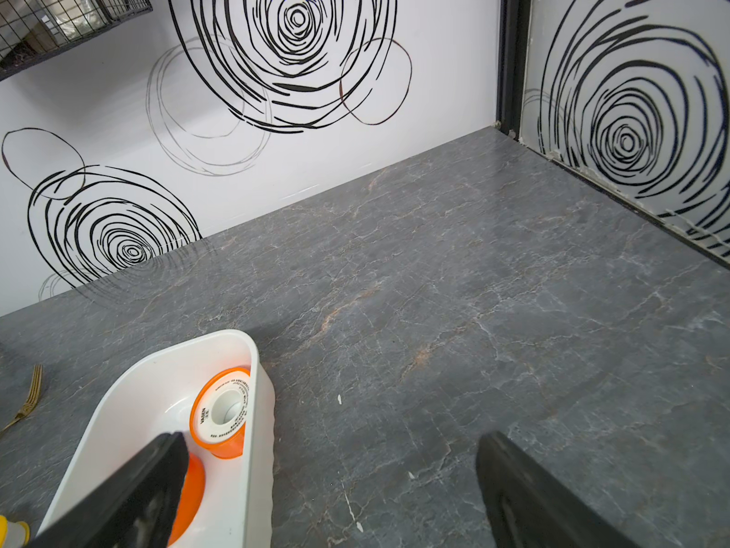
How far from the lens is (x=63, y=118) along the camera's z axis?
1.437 ft

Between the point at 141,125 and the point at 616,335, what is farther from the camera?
the point at 141,125

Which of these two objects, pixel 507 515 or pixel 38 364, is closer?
pixel 507 515

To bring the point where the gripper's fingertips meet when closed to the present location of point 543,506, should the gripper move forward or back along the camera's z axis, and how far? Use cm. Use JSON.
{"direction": "back", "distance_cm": 2.3}

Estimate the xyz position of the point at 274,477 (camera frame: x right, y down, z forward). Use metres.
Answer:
(-0.076, 0.156, 0.246)

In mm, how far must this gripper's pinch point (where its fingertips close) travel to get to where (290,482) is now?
188

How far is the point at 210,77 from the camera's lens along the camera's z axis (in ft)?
1.50

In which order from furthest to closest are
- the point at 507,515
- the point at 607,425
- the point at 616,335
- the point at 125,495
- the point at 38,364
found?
the point at 38,364 → the point at 616,335 → the point at 607,425 → the point at 507,515 → the point at 125,495

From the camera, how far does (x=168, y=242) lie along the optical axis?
58.5 centimetres

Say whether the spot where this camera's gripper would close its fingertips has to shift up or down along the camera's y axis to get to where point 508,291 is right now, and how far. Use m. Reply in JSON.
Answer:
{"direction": "up", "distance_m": 0.035}

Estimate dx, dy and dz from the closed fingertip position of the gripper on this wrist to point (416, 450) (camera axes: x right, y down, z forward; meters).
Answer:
(0.049, 0.076, 0.146)

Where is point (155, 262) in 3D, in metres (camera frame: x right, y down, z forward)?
(-0.410, -0.020, 0.553)

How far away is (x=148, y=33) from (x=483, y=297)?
56.2cm

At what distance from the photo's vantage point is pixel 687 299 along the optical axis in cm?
27.7

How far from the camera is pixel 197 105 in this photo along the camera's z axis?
1.553 feet

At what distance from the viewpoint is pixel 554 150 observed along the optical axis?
52.5 cm

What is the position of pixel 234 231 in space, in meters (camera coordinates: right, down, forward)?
(-0.248, -0.075, 0.552)

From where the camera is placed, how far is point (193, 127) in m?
0.49

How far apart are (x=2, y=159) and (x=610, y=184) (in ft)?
3.06

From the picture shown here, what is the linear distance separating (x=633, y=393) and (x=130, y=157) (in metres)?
0.70

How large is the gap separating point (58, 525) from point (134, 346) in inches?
17.40

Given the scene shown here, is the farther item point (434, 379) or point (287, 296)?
point (287, 296)

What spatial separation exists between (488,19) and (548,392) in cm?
52.3

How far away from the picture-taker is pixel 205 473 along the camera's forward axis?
0.839 feet

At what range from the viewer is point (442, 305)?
0.33 m

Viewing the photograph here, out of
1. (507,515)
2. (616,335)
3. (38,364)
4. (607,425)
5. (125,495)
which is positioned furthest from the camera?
(38,364)

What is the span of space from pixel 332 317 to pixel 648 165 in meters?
0.40
